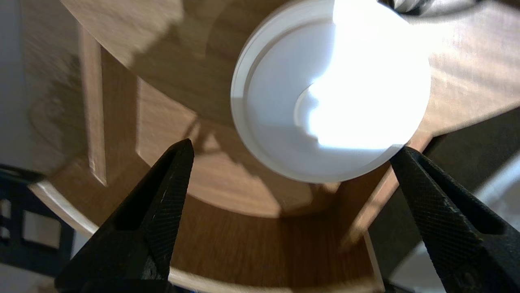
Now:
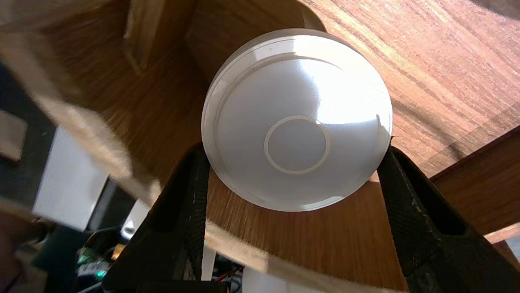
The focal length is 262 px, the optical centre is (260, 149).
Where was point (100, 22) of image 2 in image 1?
[78, 166]
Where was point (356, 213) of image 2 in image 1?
[271, 242]
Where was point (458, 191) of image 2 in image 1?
[337, 211]
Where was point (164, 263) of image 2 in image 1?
on the gripper
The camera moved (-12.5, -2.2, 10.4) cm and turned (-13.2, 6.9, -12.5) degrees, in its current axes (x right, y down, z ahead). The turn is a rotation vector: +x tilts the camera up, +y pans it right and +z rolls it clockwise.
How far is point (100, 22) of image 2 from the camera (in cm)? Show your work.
In image 1: (78, 166)
Lens distortion: small
Without the rotation = (78, 166) rotated by (13.2, -6.9, 12.5) degrees = (28, 55)
Shift in x = 28 - 100 = -72 px
Pixels from centre = 28 - 260 = -232 px
Depth = (focal length * move right - pixels from centre * move ahead) / shift = (262 * (-12.5) - (-232) * 10.4) / (-72) = (-3275 - (-2412.8)) / (-72) = -862.2 / (-72) = 12.0 cm
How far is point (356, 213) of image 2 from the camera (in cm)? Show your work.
In image 1: (271, 242)
Lens distortion: small
Without the rotation = (271, 242) rotated by (13.2, -6.9, 12.5) degrees = (227, 176)
Shift in x = 227 - 356 = -129 px
Pixels from centre = 227 - 260 = -33 px
Depth = (focal length * move right - pixels from centre * move ahead) / shift = (262 * (-12.5) - (-33) * 10.4) / (-129) = (-3275 - (-343.2)) / (-129) = -2931.8 / (-129) = 22.7 cm
